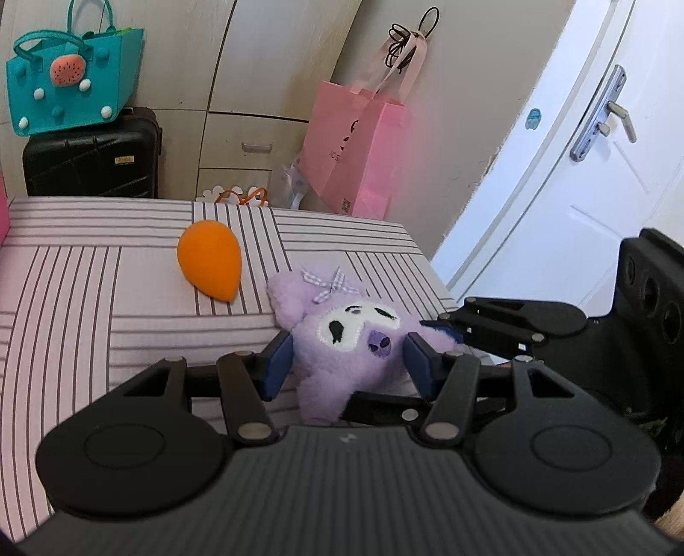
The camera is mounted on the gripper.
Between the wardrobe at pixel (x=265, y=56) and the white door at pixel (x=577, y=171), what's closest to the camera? white door
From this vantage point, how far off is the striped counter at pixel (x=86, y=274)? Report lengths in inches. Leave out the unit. 6.2
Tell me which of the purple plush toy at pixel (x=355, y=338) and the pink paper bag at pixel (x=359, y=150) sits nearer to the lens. purple plush toy
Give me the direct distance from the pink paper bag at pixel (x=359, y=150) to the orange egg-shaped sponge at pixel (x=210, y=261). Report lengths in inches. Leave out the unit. 19.2
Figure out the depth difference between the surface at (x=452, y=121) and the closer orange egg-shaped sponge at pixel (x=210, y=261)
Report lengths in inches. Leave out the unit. 12.6
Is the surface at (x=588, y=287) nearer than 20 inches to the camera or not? no
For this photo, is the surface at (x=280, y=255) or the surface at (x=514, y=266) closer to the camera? surface at (x=280, y=255)
